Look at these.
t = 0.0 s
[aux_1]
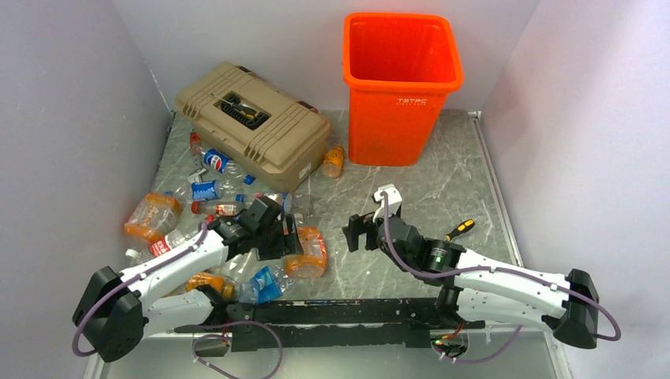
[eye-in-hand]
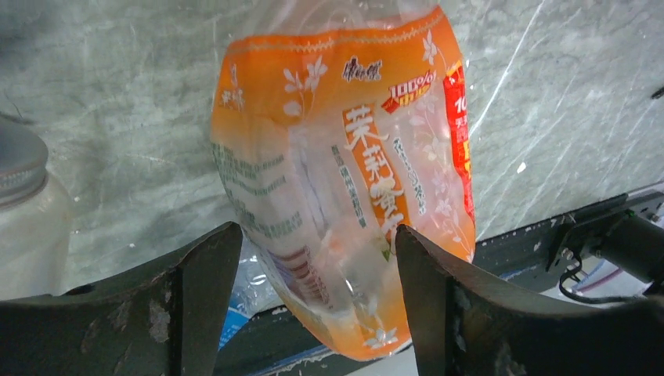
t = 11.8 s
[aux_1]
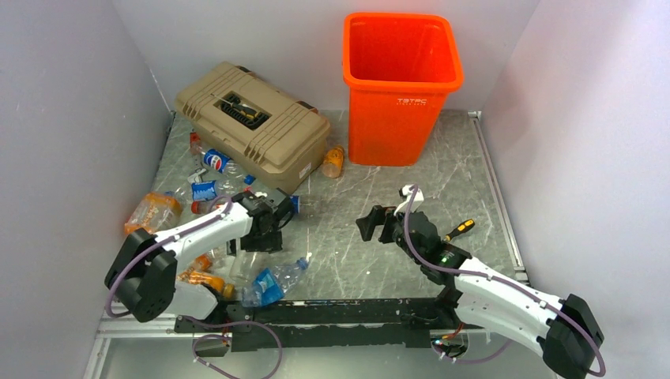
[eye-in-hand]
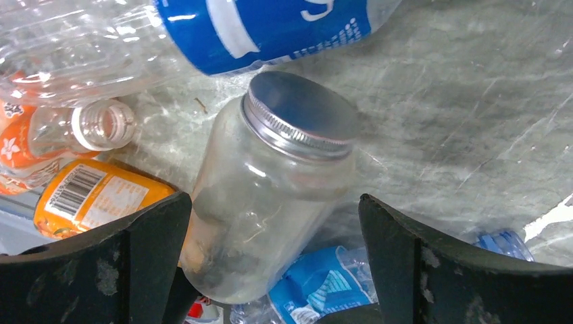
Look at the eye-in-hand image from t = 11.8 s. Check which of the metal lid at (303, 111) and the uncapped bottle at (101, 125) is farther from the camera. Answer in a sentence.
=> I think the uncapped bottle.
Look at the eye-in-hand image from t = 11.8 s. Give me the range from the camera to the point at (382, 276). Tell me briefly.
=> Roughly 113 millimeters from the viewpoint.
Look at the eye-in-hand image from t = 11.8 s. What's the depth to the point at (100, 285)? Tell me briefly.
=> 77 millimeters or so.
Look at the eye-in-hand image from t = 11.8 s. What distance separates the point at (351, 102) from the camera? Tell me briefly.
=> Approximately 161 millimeters.
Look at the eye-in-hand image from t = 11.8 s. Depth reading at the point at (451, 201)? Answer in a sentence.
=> It's 177 millimeters away.
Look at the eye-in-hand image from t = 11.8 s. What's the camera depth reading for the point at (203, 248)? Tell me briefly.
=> Roughly 144 millimeters from the viewpoint.
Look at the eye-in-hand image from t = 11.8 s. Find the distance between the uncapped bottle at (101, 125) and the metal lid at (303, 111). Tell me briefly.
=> Around 113 millimeters.
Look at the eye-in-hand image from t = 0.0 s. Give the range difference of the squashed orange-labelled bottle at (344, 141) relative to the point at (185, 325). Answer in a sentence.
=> The gap is 45 millimeters.
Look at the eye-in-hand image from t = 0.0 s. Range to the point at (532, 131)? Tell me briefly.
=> Roughly 273 millimeters.
